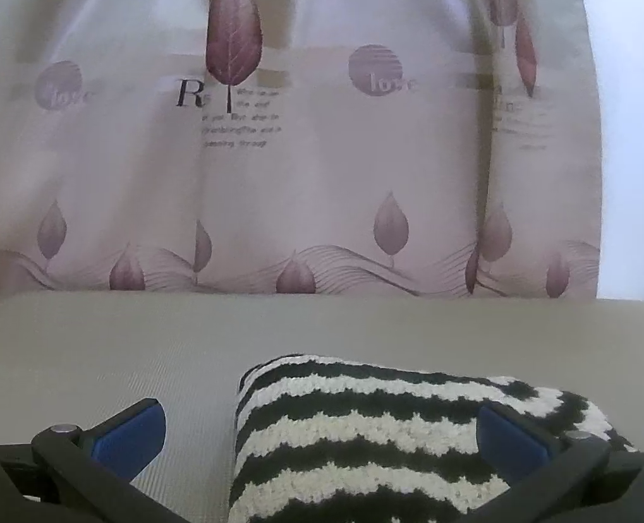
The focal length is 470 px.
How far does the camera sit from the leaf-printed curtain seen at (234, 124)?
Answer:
59.6 centimetres
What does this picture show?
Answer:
A gripper with two blue-padded fingers is reaching toward a fuzzy black and white striped fabric item on a beige surface, with a pale curtain printed with purplish leaves behind it.
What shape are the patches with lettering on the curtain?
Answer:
Round, like circles
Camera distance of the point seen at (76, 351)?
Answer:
47.1 centimetres
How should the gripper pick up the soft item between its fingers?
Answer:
Close the fingers gently on a fold of the fabric and lift slowly so it doesn't slip or snag.
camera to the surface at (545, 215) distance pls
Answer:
69.6 centimetres
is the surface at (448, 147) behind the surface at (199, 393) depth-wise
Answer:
yes
